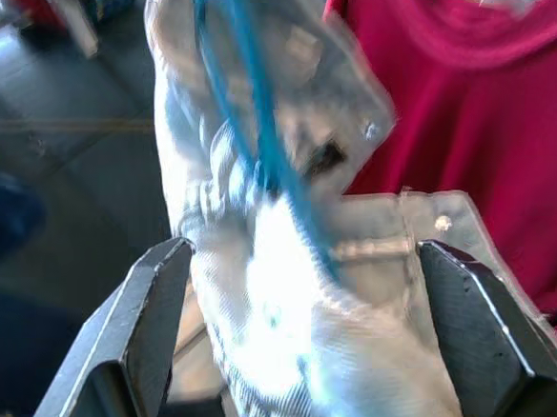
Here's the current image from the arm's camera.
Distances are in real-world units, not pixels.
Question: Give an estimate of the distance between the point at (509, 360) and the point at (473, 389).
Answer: 0.015 metres

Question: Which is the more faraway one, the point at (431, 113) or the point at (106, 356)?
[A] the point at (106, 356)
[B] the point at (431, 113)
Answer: B

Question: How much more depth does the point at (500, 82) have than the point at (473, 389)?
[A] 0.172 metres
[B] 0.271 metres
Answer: A

